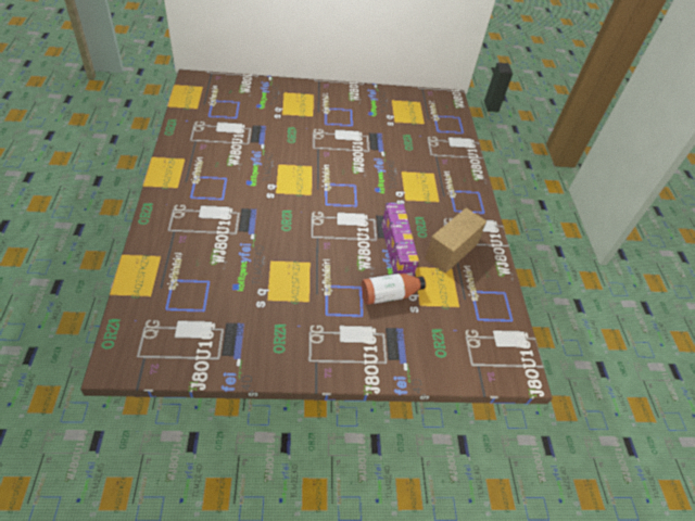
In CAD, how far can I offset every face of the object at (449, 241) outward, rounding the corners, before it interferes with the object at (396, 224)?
Roughly 4.3 centimetres
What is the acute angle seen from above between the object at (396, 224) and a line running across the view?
Roughly 83°
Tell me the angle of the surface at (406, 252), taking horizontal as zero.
Roughly 0°
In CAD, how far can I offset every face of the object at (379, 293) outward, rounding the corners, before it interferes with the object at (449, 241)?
Roughly 7.0 centimetres
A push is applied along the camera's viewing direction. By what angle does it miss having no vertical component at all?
Roughly 50°
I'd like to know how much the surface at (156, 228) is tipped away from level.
Roughly 0°
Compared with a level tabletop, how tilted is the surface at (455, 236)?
Roughly 0°
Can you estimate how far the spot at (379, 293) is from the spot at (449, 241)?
Roughly 20.3 centimetres
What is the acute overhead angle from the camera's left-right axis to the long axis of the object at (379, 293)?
Roughly 15°
